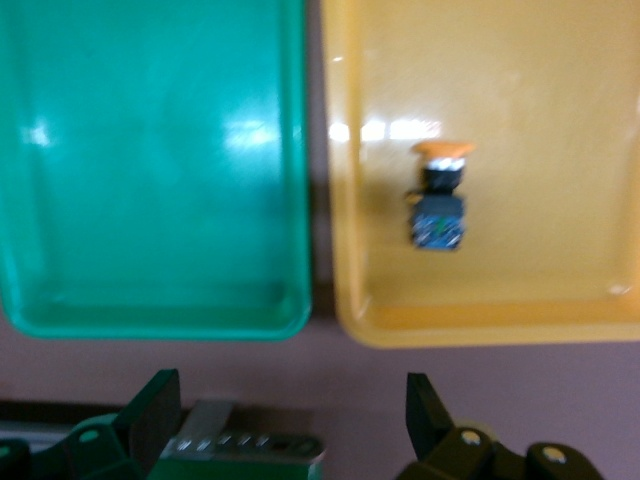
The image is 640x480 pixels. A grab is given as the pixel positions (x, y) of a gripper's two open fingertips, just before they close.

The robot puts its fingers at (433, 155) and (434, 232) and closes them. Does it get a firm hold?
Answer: No

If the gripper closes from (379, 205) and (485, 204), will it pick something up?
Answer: Yes

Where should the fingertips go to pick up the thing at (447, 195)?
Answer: [[395, 189], [471, 200]]

